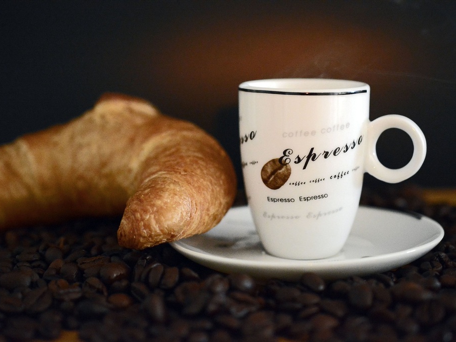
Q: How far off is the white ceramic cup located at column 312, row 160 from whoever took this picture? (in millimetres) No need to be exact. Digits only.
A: 318
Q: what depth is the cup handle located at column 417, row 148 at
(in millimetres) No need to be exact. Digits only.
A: 325
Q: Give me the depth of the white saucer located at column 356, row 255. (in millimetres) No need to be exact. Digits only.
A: 338
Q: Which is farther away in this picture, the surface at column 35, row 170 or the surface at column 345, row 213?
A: surface at column 35, row 170
